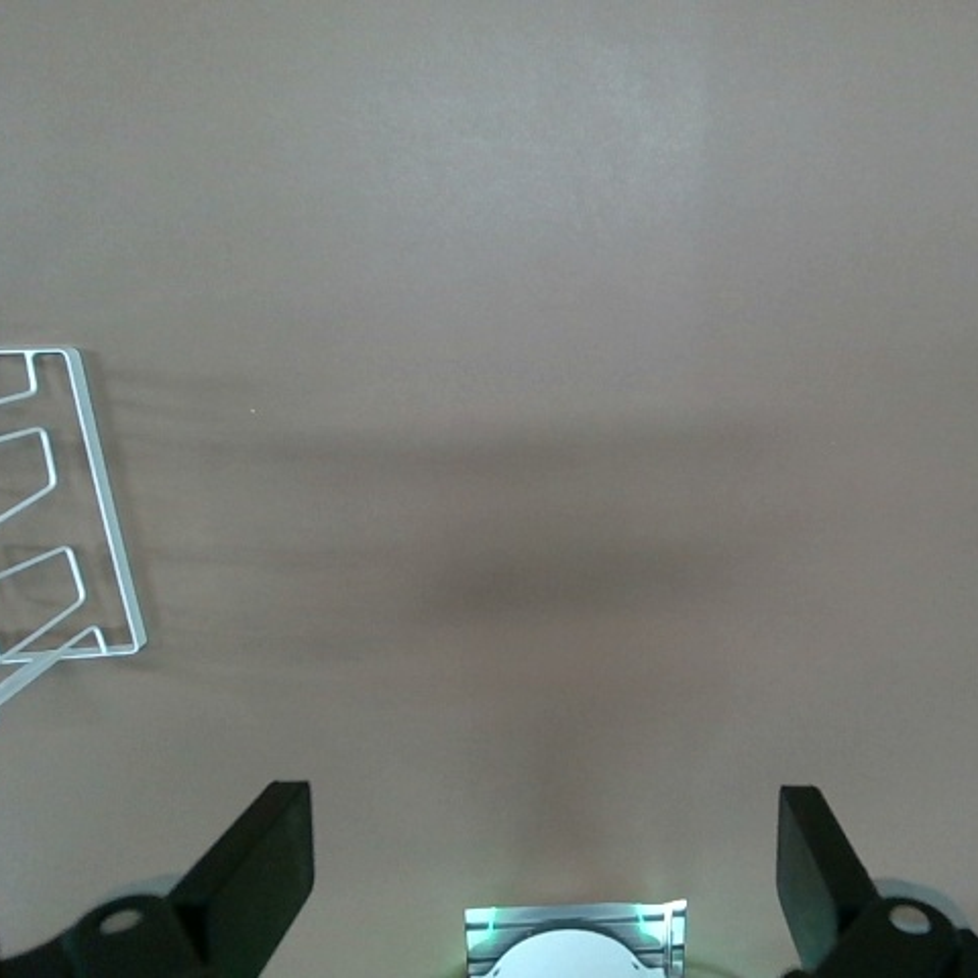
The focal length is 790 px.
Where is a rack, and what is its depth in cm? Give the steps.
Pixel: (33, 510)
Opposite edges: (43, 347), (43, 671)
Size in pixels = 671 − 347 = 324 px
True size ≈ 23.6 cm
Distance from the camera = focal length × true size / size in pixels = 790 × 23.6 / 324 = 57.5 cm
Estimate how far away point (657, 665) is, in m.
0.632
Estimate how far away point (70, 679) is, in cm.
60.9
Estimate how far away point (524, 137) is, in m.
0.514
